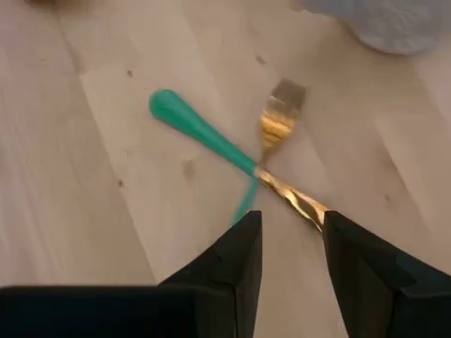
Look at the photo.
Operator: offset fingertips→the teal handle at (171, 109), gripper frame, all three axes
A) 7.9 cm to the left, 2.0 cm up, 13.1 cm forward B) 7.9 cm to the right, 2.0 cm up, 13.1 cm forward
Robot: A
